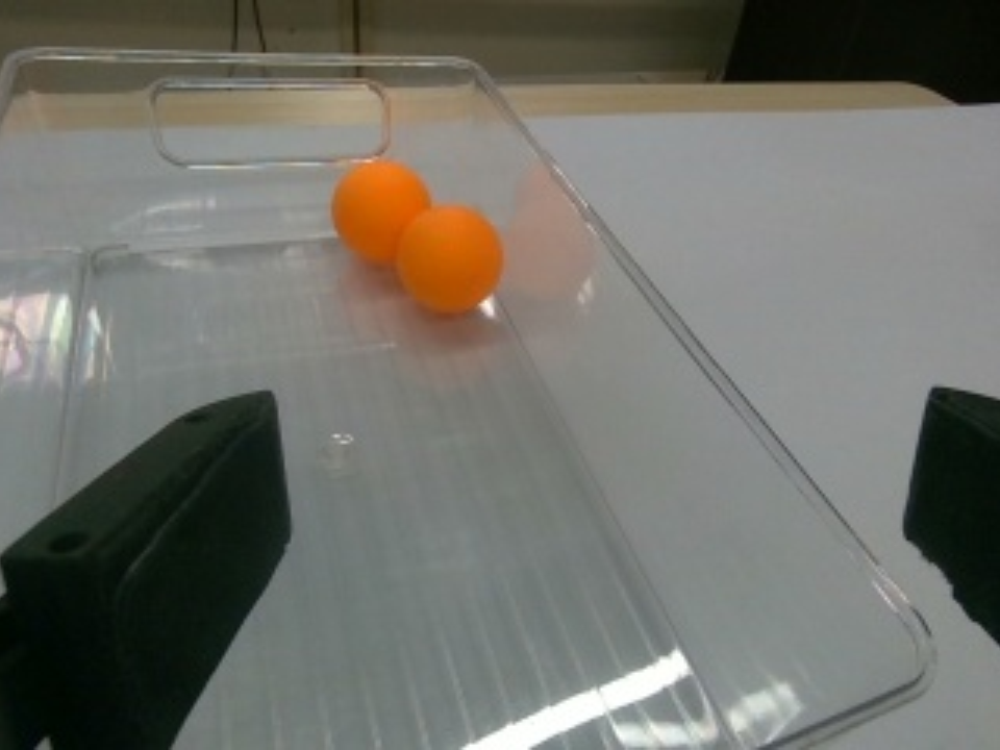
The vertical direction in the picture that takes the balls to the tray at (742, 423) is down.
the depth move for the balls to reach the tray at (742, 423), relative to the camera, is closer
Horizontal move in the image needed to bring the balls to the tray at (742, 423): right.
